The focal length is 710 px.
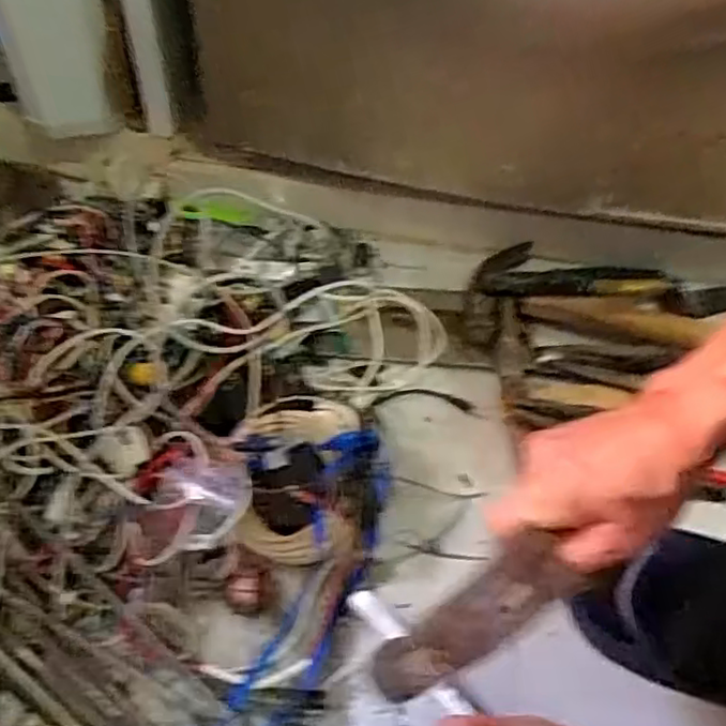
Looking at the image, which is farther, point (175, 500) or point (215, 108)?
point (215, 108)

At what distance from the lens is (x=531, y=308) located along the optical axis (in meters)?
0.69

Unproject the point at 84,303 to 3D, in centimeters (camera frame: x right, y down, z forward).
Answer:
(-26.6, -5.7, 65.4)

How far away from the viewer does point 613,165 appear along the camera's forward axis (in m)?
0.61

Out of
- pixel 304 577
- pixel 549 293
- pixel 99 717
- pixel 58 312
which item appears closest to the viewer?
pixel 99 717

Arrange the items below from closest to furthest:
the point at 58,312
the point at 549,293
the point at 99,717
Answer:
the point at 99,717
the point at 58,312
the point at 549,293

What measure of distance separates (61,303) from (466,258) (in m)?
0.41

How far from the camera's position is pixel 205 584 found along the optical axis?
55.5 centimetres

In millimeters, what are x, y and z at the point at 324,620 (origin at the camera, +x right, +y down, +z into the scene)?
(-31, 199, 559)

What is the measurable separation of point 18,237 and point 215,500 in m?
0.42

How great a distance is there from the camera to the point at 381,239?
0.77m

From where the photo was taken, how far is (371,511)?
1.919 feet

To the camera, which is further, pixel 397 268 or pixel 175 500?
pixel 397 268

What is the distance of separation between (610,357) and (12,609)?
0.54 metres

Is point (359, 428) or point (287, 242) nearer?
point (359, 428)

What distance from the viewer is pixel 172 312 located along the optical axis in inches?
26.28

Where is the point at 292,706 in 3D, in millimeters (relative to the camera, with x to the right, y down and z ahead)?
(-52, 250, 529)

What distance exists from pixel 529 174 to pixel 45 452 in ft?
1.58

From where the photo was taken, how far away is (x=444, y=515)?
0.61 meters

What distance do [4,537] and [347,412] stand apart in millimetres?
290

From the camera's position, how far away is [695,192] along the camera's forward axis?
0.63 meters

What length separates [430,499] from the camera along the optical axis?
0.62 meters
